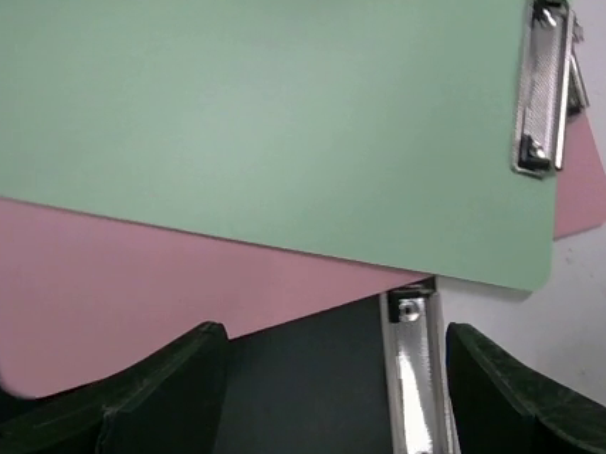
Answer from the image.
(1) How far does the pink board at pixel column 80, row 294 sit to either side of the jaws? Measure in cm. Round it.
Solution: Just about 10 cm left.
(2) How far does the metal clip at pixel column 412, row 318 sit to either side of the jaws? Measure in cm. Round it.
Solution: Just about 3 cm right.
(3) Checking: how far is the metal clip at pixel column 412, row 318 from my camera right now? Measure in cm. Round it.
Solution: That's 26 cm.
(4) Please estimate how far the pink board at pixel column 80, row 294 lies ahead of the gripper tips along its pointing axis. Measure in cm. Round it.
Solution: 5 cm or so.
